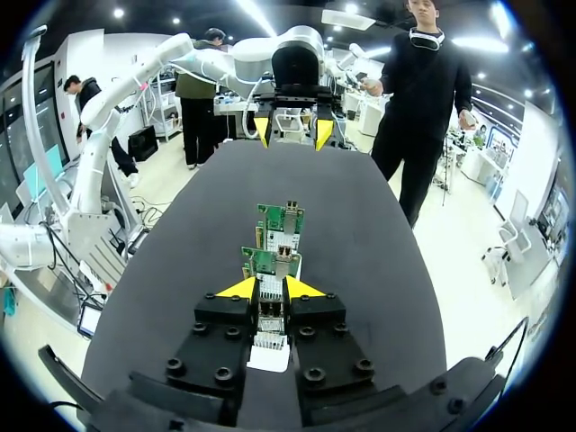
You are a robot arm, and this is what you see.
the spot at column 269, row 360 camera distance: 21.5 centimetres.
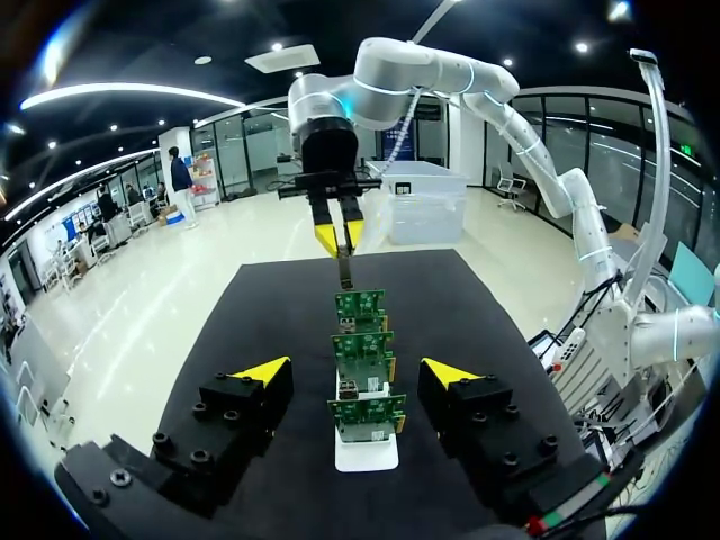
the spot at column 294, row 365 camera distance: 38.0 centimetres.
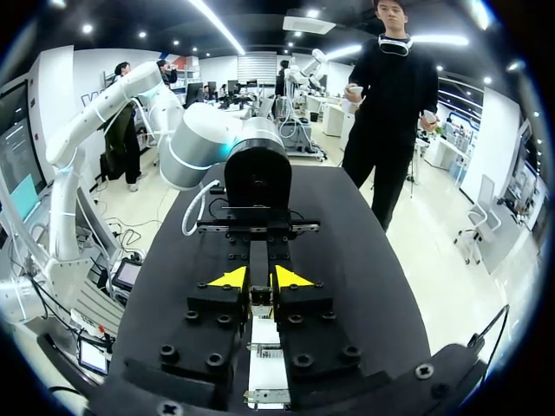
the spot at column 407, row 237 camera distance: 140.2 centimetres.
